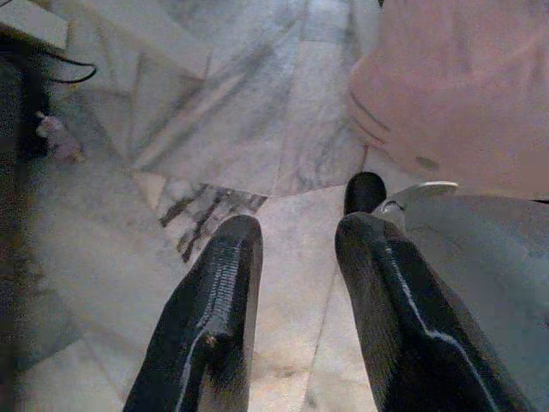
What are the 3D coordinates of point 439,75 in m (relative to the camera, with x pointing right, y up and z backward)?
(0.142, 0.114, -0.305)

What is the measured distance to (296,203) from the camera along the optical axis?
647mm

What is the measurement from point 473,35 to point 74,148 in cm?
72.1

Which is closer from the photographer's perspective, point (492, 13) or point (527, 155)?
point (492, 13)

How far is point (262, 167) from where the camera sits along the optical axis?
25.73 inches

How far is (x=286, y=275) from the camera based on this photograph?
0.66m

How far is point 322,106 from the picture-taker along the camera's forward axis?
63.0 centimetres

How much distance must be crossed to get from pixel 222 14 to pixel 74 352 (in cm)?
78.4

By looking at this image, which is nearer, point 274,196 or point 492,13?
point 492,13

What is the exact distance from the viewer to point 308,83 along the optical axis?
632mm

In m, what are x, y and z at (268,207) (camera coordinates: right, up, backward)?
(-0.016, -0.004, -0.656)

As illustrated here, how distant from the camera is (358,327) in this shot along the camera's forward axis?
0.09 metres

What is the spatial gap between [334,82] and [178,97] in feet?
0.97

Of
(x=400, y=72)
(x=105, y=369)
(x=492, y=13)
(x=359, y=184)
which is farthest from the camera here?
(x=105, y=369)

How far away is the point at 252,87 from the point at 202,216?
0.863 feet

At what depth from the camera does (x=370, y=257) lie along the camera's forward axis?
74mm

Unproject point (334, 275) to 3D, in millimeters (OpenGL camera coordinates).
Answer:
(105, -128, -642)

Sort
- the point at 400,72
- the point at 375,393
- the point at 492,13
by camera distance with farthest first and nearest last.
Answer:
the point at 400,72
the point at 492,13
the point at 375,393

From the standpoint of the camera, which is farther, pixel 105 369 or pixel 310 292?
pixel 105 369

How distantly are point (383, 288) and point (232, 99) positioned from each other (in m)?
0.63

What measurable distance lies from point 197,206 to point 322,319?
319 millimetres

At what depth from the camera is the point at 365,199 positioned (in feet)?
1.99

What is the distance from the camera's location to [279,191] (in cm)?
65.1
